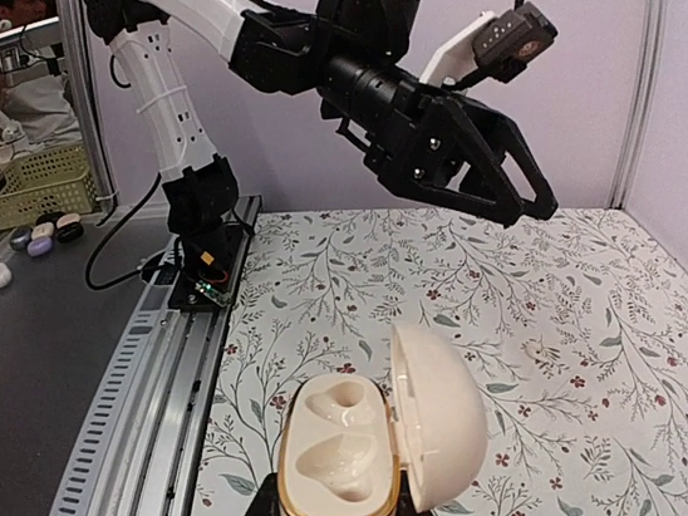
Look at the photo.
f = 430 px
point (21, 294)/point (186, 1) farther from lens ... point (21, 294)
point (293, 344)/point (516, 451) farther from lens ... point (293, 344)
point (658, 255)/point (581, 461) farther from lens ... point (658, 255)
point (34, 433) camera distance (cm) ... 33.5
